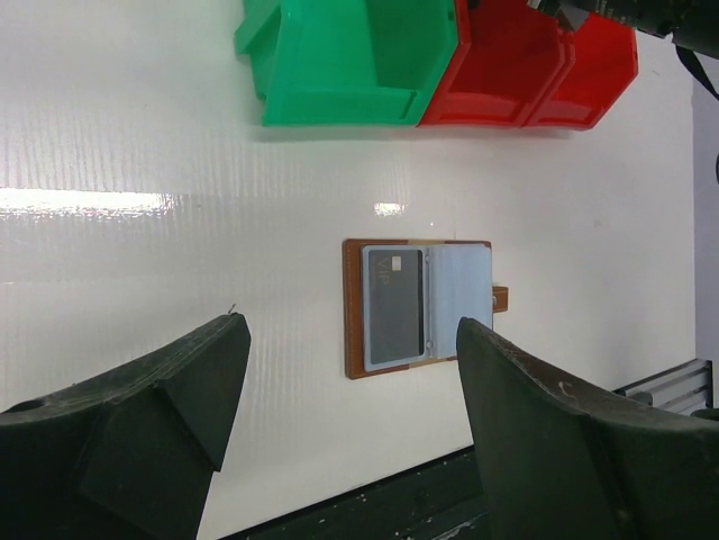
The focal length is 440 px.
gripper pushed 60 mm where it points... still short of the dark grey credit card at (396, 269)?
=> Yes.
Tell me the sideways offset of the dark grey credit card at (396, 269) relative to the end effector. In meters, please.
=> Maybe 0.027 m right.
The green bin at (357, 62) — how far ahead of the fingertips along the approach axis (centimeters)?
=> About 24.5 cm.
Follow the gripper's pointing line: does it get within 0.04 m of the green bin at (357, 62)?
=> Yes.
